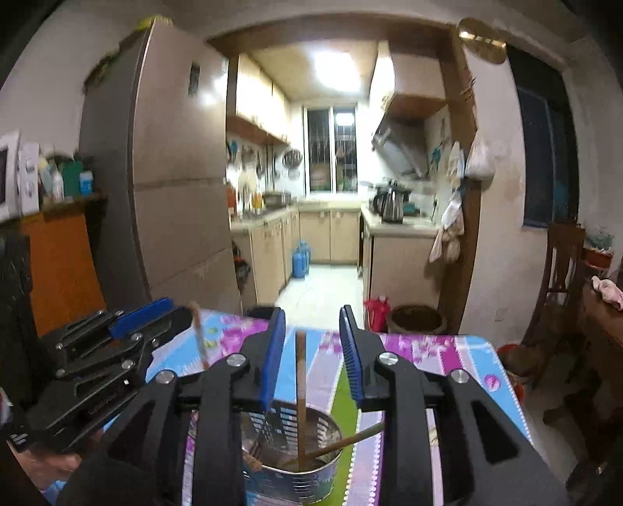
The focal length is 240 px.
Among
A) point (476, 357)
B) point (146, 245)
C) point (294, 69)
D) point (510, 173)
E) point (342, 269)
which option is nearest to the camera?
point (476, 357)

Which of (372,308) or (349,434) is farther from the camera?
(372,308)

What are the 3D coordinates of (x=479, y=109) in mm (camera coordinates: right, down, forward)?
(902, -805, 865)

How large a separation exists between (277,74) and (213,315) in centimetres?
255.5

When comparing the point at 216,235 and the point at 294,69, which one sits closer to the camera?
the point at 216,235

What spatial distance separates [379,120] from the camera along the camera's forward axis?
1867 mm

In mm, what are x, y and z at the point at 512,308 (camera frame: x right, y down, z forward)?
(1336, 341, 1160)

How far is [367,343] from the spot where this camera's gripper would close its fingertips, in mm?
44

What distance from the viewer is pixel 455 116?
1.064 m

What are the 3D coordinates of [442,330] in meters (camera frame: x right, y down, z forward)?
(0.754, 0.423, 1.200)

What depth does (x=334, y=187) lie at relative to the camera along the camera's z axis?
3.354 meters

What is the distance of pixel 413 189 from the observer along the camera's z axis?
7.302ft

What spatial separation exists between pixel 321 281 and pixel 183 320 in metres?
2.537

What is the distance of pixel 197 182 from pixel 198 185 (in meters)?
0.011

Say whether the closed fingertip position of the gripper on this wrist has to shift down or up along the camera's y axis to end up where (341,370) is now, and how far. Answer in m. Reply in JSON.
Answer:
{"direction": "down", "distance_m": 0.176}

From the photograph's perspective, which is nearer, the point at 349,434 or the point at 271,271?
the point at 349,434

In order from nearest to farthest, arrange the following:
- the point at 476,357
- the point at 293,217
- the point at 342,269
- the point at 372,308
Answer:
the point at 476,357, the point at 372,308, the point at 293,217, the point at 342,269

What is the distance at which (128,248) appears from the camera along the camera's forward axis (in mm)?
667

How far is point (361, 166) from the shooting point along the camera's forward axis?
10.424ft

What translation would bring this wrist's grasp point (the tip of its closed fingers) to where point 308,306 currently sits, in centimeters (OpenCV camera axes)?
(-3.9, 40.0, 199.9)

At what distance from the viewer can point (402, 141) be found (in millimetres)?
1815

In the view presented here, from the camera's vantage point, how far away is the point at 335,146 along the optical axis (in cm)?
318.0

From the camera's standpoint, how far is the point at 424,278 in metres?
1.494

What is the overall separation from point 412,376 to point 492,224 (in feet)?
4.545

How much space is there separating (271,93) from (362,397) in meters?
2.850

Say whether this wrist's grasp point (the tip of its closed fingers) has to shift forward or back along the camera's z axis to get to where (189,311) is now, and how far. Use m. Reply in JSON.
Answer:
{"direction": "forward", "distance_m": 0.027}

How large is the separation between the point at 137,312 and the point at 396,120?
7.267ft
